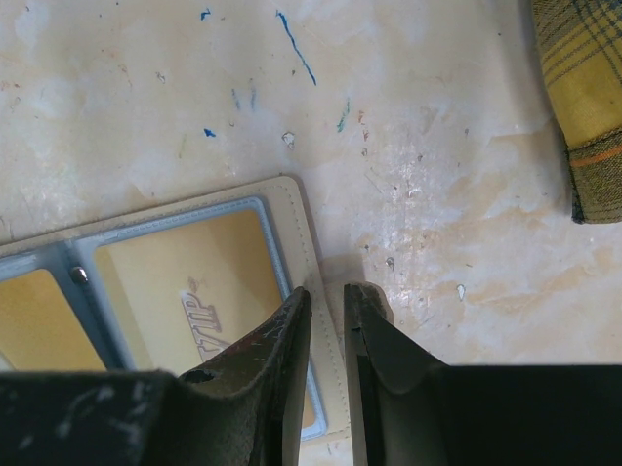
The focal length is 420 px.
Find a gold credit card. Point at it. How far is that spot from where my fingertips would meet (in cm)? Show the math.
Where the fingertips would meet: pixel (327, 292), depth ~ 14.9 cm
Gold credit card: pixel (189, 280), depth ~ 14.5 cm
Forward = object depth - fingertip depth = 14.5 - 14.9 = -0.4 cm
Right of the fingertips ~ -4.7 cm
Down from the fingertips ~ -0.4 cm
Distance = sqrt(forward**2 + right**2 + down**2) = sqrt((-0.4)**2 + (-4.7)**2 + (-0.4)**2) = 4.7 cm
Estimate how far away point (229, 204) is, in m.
0.142
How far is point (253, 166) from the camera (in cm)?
14.1
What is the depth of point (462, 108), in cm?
14.3
